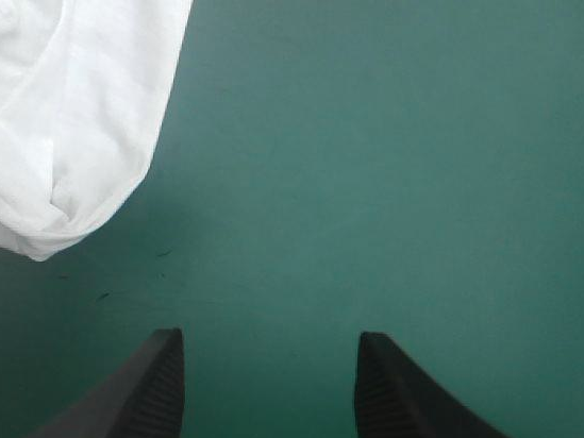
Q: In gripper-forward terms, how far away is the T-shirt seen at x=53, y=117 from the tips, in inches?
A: Approx. 4.8 in.
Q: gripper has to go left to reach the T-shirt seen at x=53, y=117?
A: Yes.
